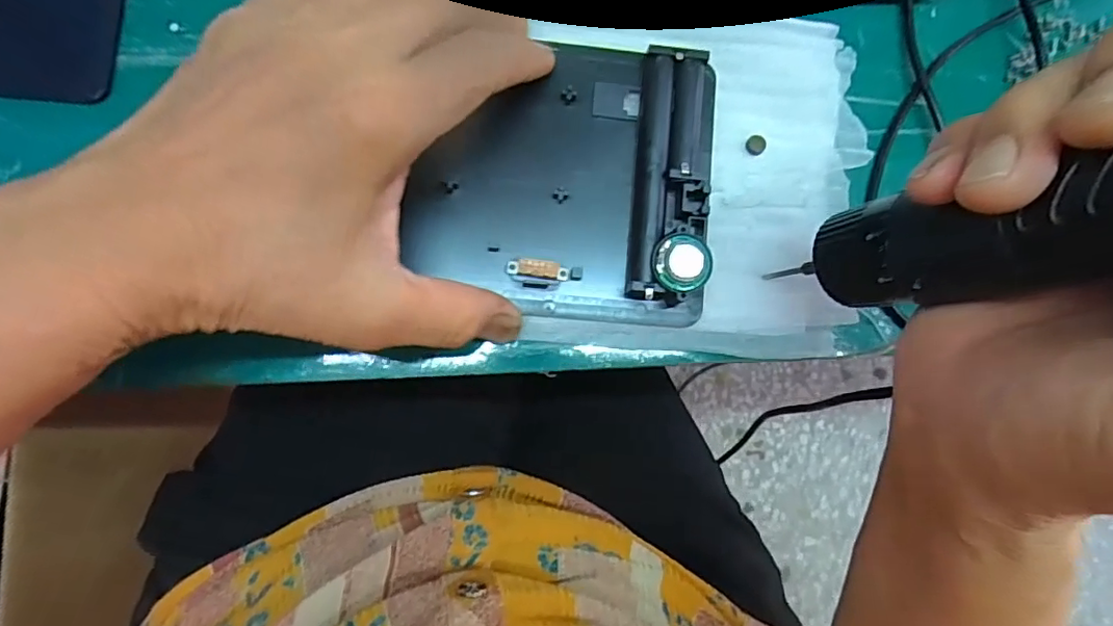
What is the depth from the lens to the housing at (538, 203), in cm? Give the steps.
Edge pixels: (406, 187), (711, 187)
Real size across the line of sight ≈ 12.0 cm
Size in the image = 711 - 406 = 305 px
Focal length ≈ 580 px
Distance = focal length · real size / size in the image = 580 · 12.0 / 305 = 22.8 cm
